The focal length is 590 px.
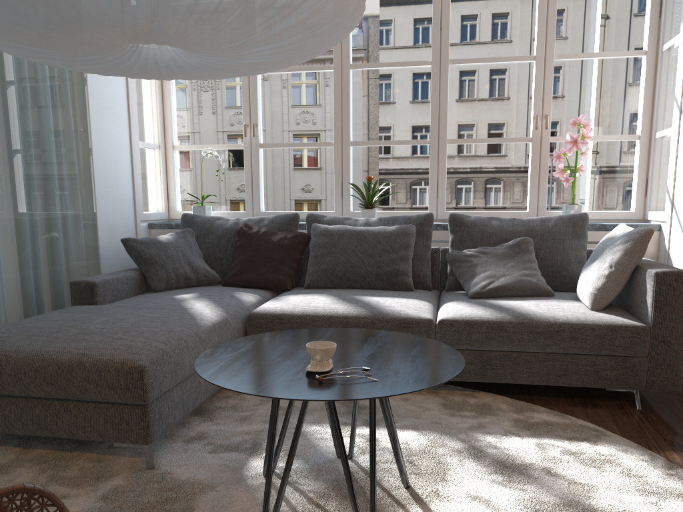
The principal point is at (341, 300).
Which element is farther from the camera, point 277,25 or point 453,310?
point 453,310

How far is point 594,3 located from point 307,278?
5633cm

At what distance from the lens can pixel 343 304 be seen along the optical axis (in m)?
3.06

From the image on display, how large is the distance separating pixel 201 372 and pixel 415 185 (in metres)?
58.4

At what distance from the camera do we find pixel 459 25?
178 ft

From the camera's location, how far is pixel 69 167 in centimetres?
341

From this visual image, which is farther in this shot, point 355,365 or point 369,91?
point 369,91

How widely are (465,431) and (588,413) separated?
65cm

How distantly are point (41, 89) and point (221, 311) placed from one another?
1580mm

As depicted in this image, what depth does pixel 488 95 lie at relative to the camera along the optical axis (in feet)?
179

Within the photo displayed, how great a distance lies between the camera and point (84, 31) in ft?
5.62

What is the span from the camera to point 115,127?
3.86 m

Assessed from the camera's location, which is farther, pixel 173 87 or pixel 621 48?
pixel 621 48

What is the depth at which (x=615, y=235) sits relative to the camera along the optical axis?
300 cm

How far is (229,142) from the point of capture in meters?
62.1

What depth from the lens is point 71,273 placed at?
346 centimetres

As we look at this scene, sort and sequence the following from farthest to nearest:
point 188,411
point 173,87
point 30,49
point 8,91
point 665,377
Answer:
point 173,87 → point 8,91 → point 665,377 → point 188,411 → point 30,49

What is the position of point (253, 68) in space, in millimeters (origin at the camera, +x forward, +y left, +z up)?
(2198, 327, 865)

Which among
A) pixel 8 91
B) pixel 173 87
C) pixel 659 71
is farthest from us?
pixel 173 87

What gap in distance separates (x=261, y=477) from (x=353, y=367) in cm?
63

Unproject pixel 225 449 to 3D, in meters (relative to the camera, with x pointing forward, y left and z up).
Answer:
(2.30, 0.45, -0.58)

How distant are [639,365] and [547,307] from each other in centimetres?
49

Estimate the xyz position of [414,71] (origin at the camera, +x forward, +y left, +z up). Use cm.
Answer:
(5667, -702, 2198)
